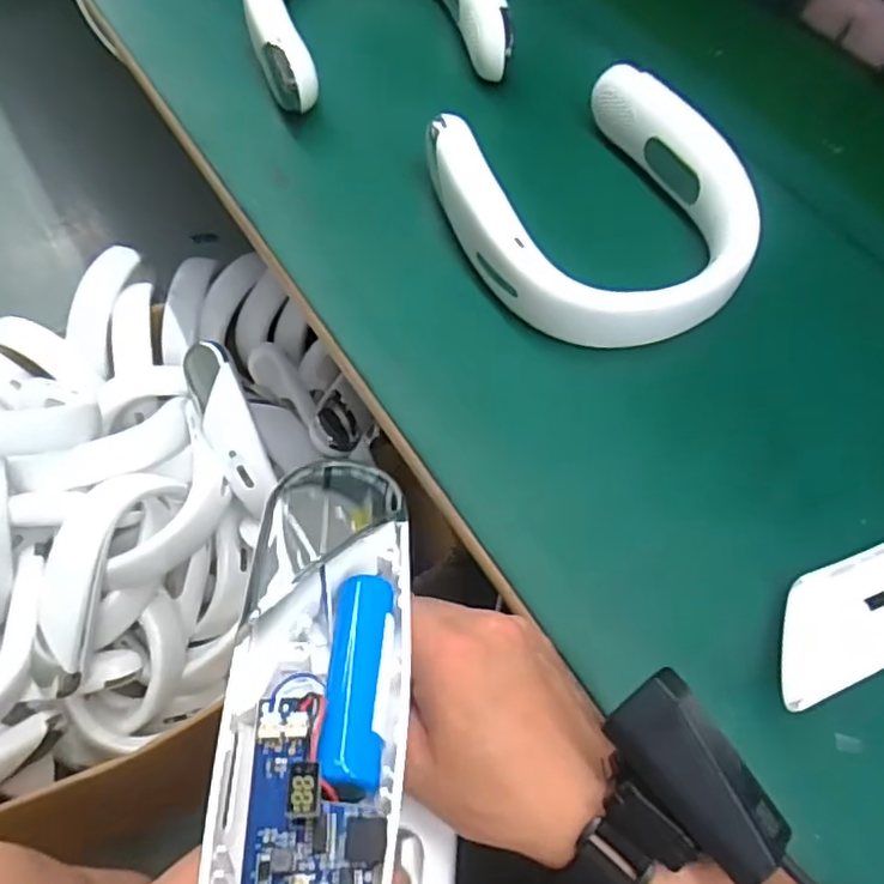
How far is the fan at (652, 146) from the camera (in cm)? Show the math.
Edge pixels: (462, 249), (745, 169)
Physical size ≈ 19.2 cm
Size in the image = √((745 − 462)² + (249 − 169)²) = 294 px
Focal length ≈ 710 px
Distance = focal length × physical size / size in the image = 710 × 19.2 / 294 = 46.4 cm
